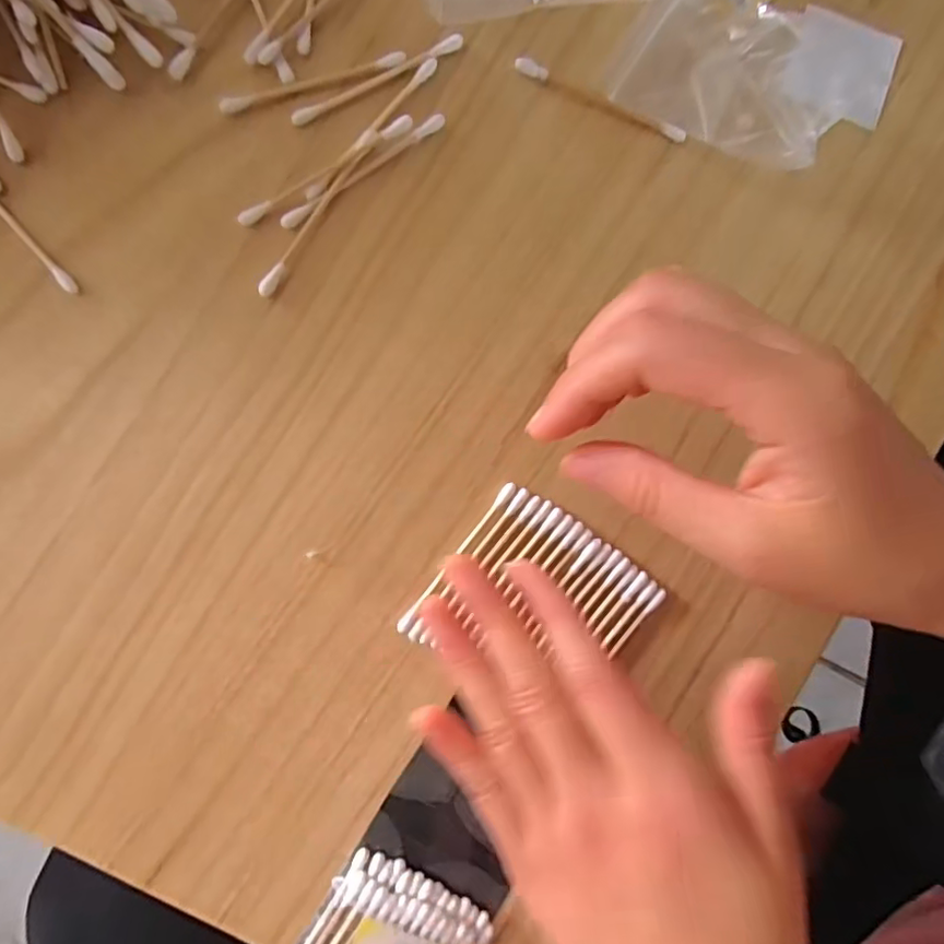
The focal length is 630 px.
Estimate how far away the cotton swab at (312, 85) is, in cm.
23.1
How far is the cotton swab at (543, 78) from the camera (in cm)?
24.3
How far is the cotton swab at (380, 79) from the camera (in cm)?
23.3
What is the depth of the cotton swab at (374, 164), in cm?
23.4
